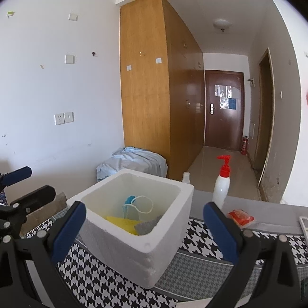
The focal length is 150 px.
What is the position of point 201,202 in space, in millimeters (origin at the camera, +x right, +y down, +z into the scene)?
(165, 162, 462)

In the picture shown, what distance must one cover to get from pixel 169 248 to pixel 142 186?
0.496ft

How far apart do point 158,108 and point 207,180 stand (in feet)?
4.297

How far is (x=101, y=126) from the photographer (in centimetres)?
137.6

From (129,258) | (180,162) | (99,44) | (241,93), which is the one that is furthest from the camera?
(241,93)

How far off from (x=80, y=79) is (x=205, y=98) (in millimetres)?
3143

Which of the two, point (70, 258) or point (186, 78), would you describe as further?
point (186, 78)

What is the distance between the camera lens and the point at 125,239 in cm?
15.2

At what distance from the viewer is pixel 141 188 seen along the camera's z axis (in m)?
0.319

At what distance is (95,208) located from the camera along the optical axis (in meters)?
0.257

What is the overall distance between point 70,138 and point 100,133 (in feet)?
1.201

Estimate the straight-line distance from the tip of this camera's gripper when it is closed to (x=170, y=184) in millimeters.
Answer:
162

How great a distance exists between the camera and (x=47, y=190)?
0.376 feet

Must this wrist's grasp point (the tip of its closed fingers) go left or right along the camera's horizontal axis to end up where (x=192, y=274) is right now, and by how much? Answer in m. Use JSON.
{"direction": "right", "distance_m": 0.095}

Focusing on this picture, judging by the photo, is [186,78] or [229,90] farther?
[229,90]

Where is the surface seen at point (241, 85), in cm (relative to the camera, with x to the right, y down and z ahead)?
(217.1, -170.4, 281.6)

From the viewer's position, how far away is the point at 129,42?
1280 mm

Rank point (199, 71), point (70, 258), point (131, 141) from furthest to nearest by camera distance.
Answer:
1. point (199, 71)
2. point (131, 141)
3. point (70, 258)

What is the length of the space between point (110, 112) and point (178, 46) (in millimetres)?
1176

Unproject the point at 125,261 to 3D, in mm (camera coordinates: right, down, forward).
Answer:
(-40, 161, 171)

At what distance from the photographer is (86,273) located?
0.681ft

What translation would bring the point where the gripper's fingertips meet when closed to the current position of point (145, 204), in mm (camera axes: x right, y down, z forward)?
(-11, 70, 180)

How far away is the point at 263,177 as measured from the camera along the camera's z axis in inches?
64.73

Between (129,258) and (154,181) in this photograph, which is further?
(154,181)

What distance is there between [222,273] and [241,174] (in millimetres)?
2375

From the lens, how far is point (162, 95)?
1.344m

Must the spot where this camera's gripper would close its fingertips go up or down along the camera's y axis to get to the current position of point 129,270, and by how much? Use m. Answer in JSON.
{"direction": "down", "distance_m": 0.145}
